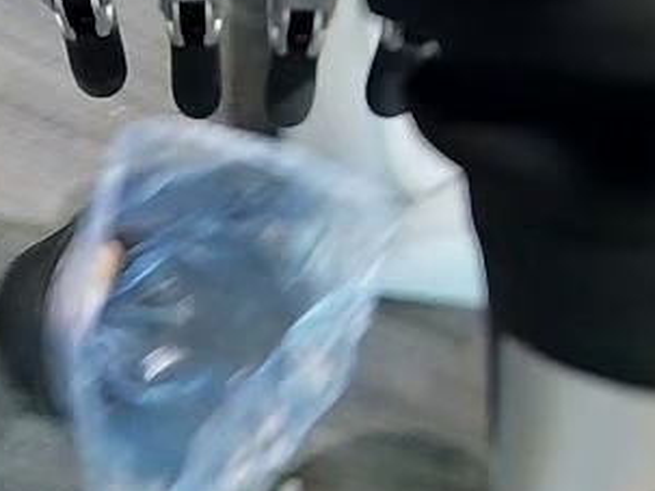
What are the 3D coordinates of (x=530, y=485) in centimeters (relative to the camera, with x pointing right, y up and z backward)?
(2.7, -3.2, -9.3)

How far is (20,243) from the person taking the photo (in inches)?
24.26

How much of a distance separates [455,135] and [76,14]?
0.119 metres

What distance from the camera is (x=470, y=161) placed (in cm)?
6.8

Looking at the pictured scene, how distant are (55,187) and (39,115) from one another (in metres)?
0.069

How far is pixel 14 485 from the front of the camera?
60.9 cm

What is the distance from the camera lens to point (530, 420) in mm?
85

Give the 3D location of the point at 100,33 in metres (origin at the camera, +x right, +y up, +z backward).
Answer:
(-0.056, 0.052, -0.162)

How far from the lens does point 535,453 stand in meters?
0.088

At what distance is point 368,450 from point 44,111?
0.535 meters

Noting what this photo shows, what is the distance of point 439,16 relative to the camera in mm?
63

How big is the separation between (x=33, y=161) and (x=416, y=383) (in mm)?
539

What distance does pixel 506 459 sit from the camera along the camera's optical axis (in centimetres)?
9.5

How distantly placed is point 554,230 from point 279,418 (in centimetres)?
42.0

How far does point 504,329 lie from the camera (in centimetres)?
7.9

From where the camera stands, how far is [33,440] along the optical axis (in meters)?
0.621

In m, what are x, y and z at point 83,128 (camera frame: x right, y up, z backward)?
(-0.241, 0.115, -0.650)
